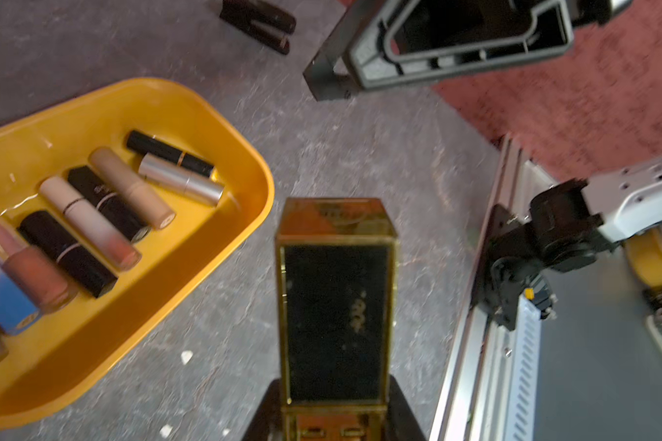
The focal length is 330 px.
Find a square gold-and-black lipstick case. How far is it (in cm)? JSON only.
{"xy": [337, 239], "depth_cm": 6.1}
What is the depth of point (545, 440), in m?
0.40
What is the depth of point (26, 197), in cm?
26.6
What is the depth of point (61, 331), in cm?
24.3
